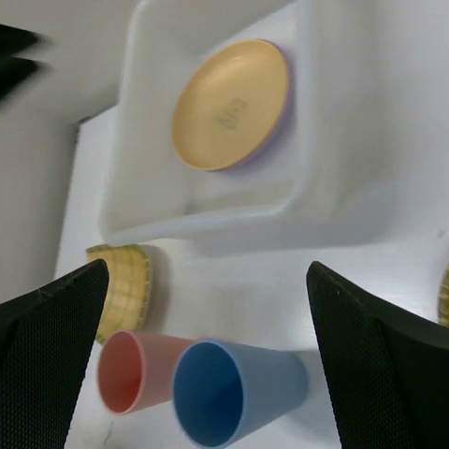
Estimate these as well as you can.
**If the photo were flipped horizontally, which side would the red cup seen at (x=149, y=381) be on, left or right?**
Right.

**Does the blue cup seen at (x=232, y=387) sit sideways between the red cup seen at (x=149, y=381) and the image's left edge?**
No.

